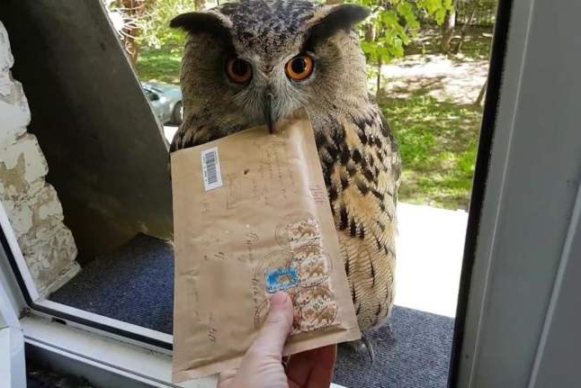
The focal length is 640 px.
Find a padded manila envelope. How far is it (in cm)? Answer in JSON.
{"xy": [254, 248], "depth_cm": 66.3}
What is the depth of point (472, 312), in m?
0.69
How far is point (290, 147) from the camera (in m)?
0.72
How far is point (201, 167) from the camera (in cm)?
71.5
